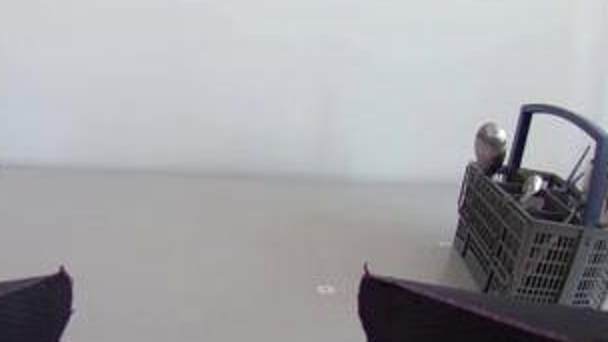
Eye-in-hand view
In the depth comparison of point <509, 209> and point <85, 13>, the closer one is point <509, 209>.
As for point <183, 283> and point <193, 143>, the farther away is point <193, 143>.
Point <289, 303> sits 436 millimeters from the camera.
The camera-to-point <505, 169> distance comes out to 565 millimeters.
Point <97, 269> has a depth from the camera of 435 millimeters.
